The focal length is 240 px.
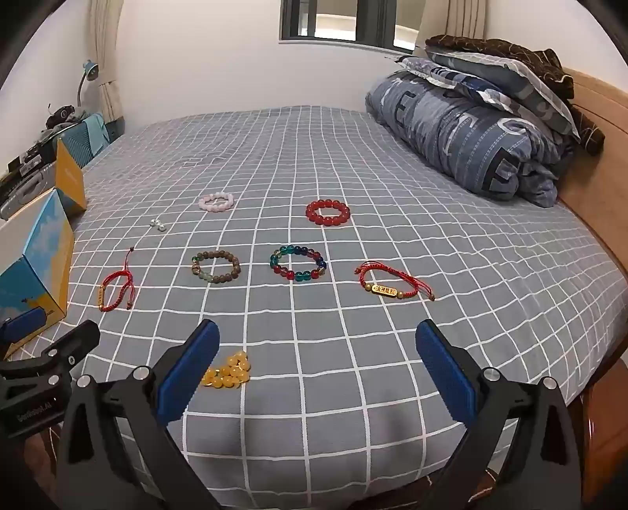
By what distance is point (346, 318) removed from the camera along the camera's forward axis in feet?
0.78

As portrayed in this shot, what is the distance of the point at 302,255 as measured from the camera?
1.020 ft

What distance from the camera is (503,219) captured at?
412 millimetres

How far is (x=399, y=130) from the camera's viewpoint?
813 millimetres

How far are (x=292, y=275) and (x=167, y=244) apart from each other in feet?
0.65

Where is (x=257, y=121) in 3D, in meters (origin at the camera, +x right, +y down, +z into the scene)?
(-0.280, -0.595, 0.932)

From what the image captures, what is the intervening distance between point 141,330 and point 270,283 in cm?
16.1

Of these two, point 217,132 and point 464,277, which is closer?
point 464,277

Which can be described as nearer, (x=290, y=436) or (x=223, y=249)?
(x=290, y=436)

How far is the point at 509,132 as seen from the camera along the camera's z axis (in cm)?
37.6

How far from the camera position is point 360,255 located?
31.5 cm

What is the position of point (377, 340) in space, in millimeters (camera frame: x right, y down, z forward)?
(54, 81, 218)

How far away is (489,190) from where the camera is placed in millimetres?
489

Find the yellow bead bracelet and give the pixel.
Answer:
(230,371)

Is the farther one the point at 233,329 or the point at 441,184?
the point at 441,184

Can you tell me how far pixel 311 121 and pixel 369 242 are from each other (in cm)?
82.2

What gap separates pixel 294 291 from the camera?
0.864 ft

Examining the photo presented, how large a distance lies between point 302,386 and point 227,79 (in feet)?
4.30
